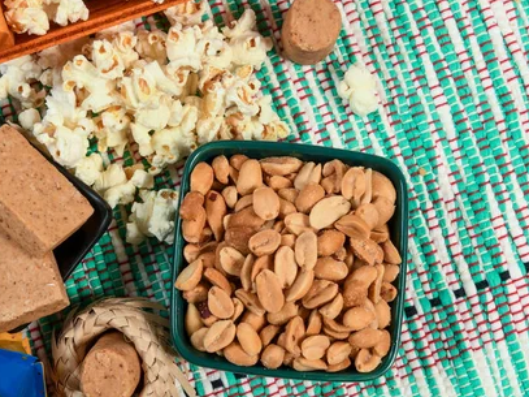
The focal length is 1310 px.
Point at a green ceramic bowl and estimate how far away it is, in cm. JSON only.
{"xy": [306, 156], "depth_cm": 63.6}
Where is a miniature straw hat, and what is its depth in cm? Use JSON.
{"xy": [151, 361], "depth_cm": 62.5}
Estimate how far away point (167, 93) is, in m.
0.647
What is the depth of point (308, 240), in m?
0.611
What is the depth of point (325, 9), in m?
0.650
